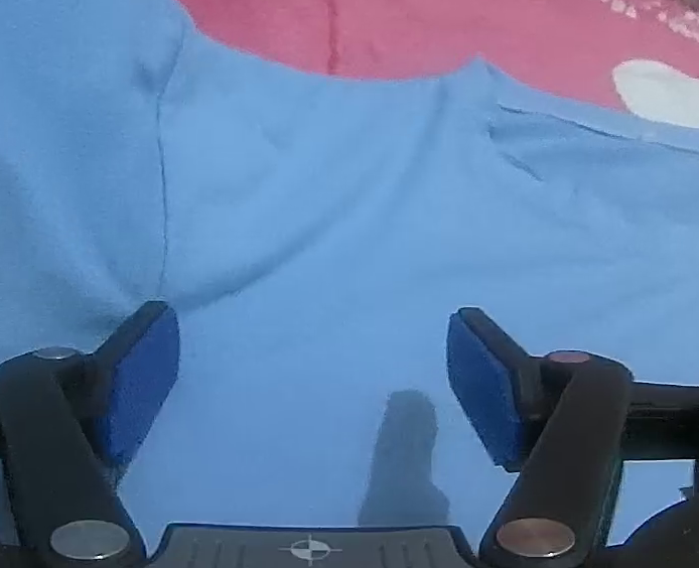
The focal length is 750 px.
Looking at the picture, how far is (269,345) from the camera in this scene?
18.1 centimetres

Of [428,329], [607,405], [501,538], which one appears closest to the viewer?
[501,538]

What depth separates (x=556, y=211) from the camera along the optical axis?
25.5 cm

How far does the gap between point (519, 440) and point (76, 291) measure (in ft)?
0.27

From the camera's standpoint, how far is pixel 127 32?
0.17 m

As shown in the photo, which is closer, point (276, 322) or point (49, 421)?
point (49, 421)

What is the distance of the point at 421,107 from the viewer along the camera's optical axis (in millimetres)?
272

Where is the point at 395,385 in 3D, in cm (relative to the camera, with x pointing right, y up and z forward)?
(1.1, -2.5, 18.6)

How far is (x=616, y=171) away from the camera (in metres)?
0.29

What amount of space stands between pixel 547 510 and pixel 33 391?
0.212ft

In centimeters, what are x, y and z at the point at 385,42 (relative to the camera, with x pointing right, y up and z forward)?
(1.6, 10.4, 31.6)

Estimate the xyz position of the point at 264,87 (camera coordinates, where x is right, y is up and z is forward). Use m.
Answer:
(-0.028, 0.064, 0.239)

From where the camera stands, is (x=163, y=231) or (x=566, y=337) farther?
(x=566, y=337)

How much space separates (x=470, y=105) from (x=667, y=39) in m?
0.25

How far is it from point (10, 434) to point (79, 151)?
0.261ft

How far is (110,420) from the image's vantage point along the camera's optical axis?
0.329 ft

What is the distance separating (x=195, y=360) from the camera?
0.17 meters

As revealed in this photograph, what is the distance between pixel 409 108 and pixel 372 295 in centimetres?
9.5

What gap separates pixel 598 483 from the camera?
0.08 meters

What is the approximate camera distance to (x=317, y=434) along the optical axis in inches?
6.67

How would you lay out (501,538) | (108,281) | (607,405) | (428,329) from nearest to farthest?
(501,538) < (607,405) < (108,281) < (428,329)

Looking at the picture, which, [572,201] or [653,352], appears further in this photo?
[572,201]

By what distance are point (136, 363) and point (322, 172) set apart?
12.0cm
